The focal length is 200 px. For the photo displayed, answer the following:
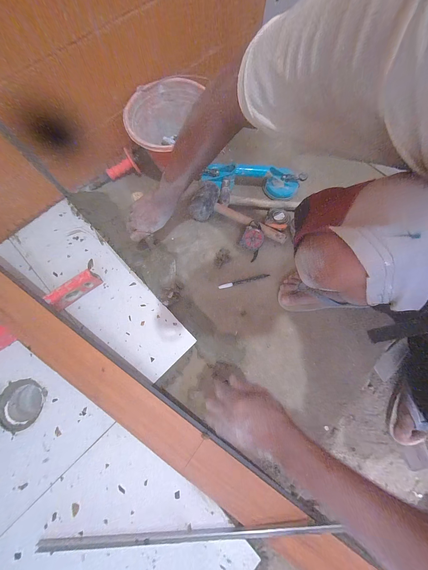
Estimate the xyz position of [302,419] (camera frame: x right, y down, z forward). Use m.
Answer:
(0.215, 0.325, 0.495)

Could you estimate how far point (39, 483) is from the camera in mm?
444

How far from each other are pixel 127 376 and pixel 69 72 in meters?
0.70

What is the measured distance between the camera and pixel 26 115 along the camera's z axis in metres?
0.49

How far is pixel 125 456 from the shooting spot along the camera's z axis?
0.46 m

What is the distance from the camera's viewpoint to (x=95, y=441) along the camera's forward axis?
1.530ft

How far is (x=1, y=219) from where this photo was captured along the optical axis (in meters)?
0.58

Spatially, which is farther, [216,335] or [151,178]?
[151,178]

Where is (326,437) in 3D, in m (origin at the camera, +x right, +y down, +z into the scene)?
(0.284, 0.383, 0.516)

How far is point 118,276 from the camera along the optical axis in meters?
0.57

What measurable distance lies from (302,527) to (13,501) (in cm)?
60.9

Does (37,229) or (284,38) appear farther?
(37,229)

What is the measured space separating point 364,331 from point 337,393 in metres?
0.18

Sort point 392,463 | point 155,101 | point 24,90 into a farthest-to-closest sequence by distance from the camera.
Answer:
point 155,101
point 392,463
point 24,90

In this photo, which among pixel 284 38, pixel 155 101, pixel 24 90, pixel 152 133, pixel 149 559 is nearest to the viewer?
pixel 284 38

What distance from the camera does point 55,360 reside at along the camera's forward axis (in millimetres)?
464

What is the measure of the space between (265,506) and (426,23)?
708 millimetres

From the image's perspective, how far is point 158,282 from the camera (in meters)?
0.55

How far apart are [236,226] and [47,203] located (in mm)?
582

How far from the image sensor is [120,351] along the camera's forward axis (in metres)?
0.52

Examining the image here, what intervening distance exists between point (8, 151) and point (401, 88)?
761mm

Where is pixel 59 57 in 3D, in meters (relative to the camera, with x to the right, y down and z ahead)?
(-0.326, -0.482, 0.433)

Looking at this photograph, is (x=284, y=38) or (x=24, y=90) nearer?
(x=284, y=38)
